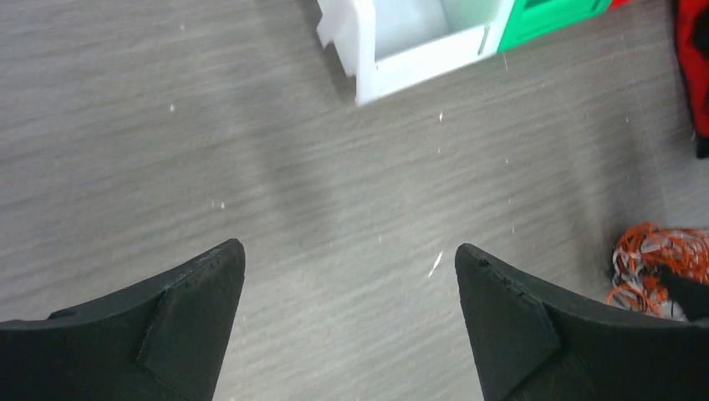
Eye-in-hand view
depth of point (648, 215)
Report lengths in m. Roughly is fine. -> 0.38m.
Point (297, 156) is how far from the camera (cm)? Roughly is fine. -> 26cm.
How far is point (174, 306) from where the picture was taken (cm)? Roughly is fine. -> 9cm.
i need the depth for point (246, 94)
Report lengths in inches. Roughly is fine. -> 10in.
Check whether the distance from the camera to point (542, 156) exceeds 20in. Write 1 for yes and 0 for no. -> 0
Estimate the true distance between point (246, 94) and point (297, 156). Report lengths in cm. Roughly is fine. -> 6cm.
